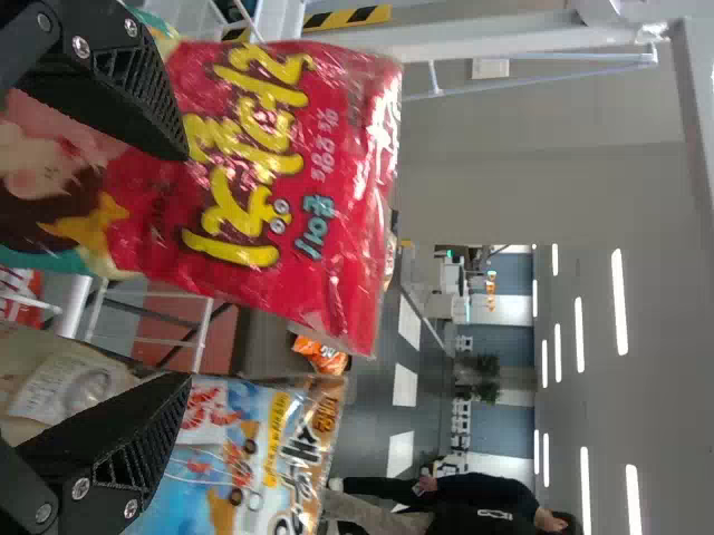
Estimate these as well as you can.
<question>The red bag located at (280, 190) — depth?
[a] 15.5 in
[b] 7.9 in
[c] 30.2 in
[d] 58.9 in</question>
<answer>b</answer>
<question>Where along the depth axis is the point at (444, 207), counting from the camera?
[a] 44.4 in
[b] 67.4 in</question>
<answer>b</answer>
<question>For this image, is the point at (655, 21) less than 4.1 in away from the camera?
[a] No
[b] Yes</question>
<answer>a</answer>
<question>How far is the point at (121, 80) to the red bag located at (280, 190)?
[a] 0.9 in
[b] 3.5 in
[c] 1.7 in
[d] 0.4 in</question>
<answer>b</answer>
